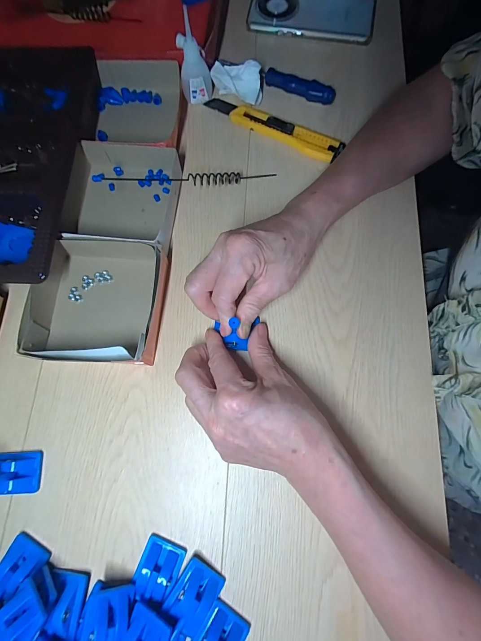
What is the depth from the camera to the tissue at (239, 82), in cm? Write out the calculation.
Edges: (210, 76), (261, 76)
Physical size across the view ≈ 6.1 cm
Size in pixels = 261 - 210 = 51 px
Focal length ≈ 300 px
Distance from the camera = focal length × physical size / size in pixels = 300 × 6.1 / 51 = 35.9 cm
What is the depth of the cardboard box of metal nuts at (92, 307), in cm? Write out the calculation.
Edges: (25, 300), (164, 300)
Physical size across the view ≈ 13.8 cm
Size in pixels = 164 - 25 = 139 px
Distance from the camera = focal length × physical size / size in pixels = 300 × 13.8 / 139 = 29.8 cm
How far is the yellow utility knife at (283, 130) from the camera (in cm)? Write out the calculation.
Edges: (205, 103), (338, 154)
Physical size across the view ≈ 17.3 cm
Size in pixels = √((338 - 205)² + (154 - 103)²) = 142 px
Distance from the camera = focal length × physical size / size in pixels = 300 × 17.3 / 142 = 36.5 cm
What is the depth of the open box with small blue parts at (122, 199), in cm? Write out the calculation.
Edges: (69, 182), (177, 201)
Physical size across the view ≈ 12.0 cm
Size in pixels = √((177 - 69)² + (201 - 182)²) = 110 px
Distance from the camera = focal length × physical size / size in pixels = 300 × 12.0 / 110 = 32.7 cm
